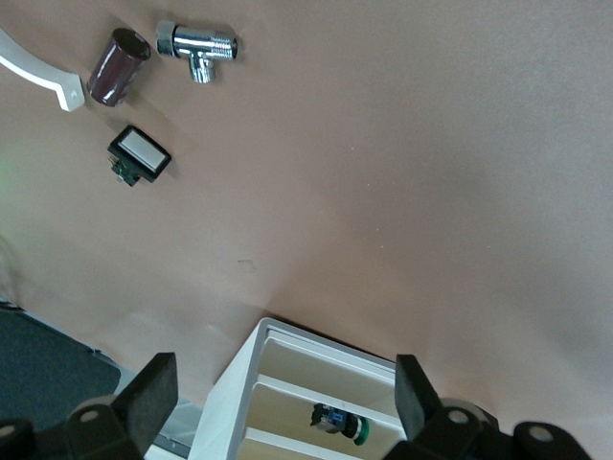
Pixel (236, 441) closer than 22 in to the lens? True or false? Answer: true
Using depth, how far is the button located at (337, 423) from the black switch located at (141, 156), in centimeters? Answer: 41.9 cm
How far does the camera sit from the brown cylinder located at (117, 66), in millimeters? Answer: 291 mm
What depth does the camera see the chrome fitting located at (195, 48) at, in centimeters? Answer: 27.7 cm
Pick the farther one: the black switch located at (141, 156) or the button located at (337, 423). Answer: the button
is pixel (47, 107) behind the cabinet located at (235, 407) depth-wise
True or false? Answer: false
